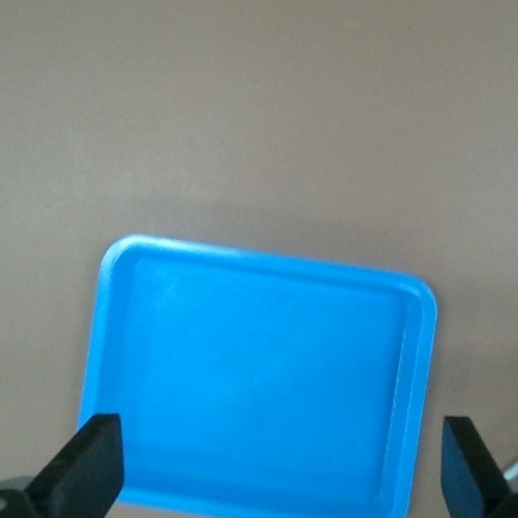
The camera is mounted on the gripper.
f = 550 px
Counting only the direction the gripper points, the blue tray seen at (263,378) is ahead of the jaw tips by 386 mm.
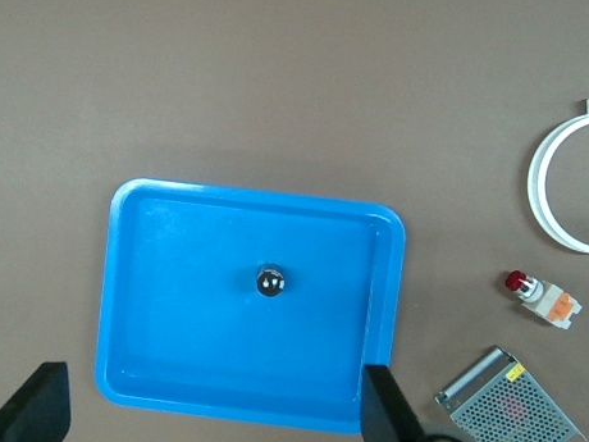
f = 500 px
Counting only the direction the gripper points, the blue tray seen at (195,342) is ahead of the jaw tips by 417 mm.
